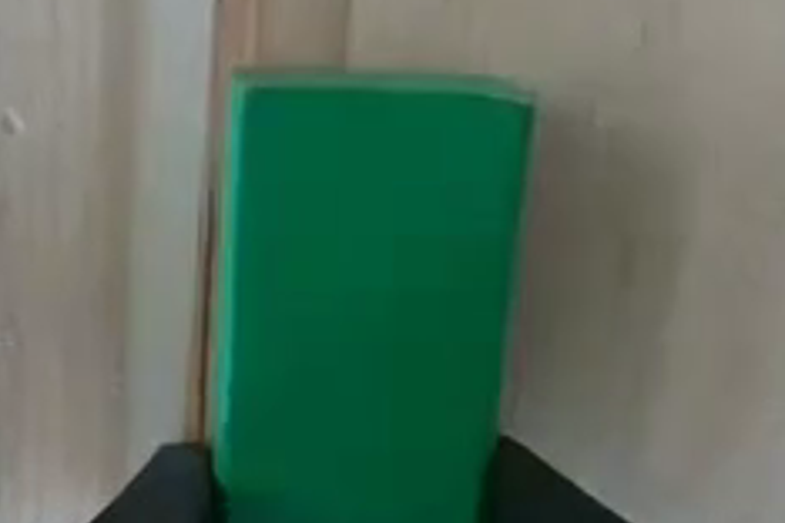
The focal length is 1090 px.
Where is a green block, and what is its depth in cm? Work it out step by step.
Position in the image: (377, 162)
Edge pixels: (217, 448), (485, 467)
Size in pixels = √((485 - 217)² + (467 - 448)²) = 269 px
True size ≈ 2.3 cm
Distance = focal length × true size / size in pixels = 1090 × 2.3 / 269 = 9.3 cm
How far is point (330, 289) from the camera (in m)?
0.088
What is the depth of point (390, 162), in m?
0.085
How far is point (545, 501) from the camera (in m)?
0.090
